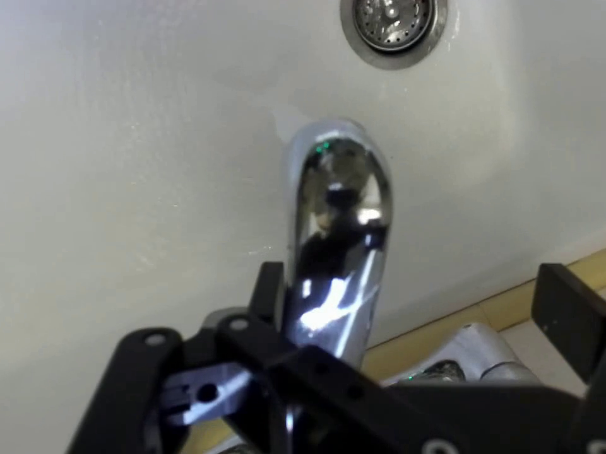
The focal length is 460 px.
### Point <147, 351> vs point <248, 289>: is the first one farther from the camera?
no

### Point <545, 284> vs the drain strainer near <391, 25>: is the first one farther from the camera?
no

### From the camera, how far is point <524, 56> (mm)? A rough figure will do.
approx. 469 mm

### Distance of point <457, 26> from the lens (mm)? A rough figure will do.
approx. 475 mm

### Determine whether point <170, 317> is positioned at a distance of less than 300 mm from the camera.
no

